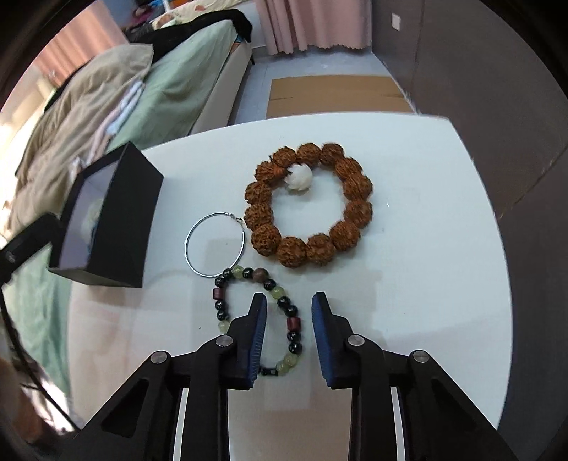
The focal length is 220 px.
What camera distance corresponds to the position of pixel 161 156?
8.11 inches

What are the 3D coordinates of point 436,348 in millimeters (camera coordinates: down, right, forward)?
(64, 92, 100)

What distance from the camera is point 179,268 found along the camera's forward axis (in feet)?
0.499

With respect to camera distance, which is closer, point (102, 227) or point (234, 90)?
point (102, 227)

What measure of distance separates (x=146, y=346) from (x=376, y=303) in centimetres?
17.2

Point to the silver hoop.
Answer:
[215,245]

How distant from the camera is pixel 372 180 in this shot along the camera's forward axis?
0.147m

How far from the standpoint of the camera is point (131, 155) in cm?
14.0

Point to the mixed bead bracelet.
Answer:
(294, 324)

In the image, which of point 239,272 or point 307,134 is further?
point 307,134

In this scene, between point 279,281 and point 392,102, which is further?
point 392,102

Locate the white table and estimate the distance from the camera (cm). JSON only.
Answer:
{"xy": [426, 284], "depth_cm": 11.6}

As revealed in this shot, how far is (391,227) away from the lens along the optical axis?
13.3 centimetres

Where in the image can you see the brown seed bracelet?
(309, 204)

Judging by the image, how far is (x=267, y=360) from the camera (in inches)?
4.69

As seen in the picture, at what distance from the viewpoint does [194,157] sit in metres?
0.192

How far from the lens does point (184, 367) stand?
0.065 m

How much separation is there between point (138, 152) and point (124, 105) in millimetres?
357

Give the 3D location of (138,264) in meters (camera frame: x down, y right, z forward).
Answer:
(0.017, -0.124, 0.152)

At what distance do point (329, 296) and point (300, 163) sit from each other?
9.4 centimetres

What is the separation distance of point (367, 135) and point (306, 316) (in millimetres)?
153
